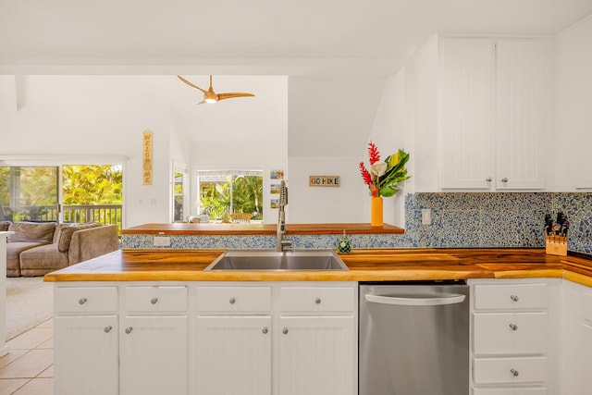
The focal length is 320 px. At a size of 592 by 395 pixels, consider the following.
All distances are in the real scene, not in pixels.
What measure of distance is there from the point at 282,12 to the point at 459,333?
204 centimetres

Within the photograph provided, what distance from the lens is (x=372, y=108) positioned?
320 centimetres

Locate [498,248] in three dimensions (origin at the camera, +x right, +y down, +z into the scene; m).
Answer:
(1.52, 0.38, 2.41)

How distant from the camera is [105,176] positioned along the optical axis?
7.02 metres

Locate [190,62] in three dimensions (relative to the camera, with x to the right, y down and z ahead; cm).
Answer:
(-79, -101, 239)

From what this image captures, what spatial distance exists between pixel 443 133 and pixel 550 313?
119 cm

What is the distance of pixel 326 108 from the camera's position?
3.26 m

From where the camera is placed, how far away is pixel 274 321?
5.55 feet

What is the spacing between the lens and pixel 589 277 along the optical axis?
162 cm

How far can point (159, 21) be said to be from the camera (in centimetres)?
192

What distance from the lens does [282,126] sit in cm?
787

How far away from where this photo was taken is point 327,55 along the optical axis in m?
2.37

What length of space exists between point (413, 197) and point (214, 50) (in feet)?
5.94

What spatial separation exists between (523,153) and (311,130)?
200 cm

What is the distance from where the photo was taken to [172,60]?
7.80 ft

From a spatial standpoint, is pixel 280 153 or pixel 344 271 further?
pixel 280 153

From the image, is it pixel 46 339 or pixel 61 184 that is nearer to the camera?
pixel 46 339

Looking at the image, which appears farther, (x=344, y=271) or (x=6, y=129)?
(x=6, y=129)

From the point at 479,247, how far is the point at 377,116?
1523 millimetres

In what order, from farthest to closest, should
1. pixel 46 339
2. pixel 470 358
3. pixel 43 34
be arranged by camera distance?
pixel 46 339, pixel 43 34, pixel 470 358

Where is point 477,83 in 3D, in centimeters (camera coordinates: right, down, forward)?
(120, -75, 210)

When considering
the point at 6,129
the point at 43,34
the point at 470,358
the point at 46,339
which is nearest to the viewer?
the point at 470,358

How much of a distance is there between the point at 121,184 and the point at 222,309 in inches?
252
